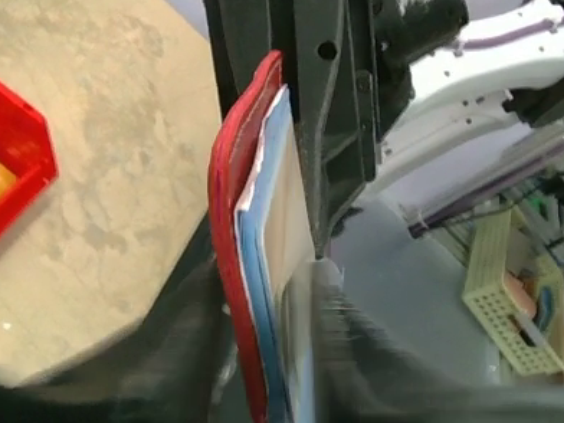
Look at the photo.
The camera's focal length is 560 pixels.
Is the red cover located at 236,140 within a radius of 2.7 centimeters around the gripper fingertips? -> no
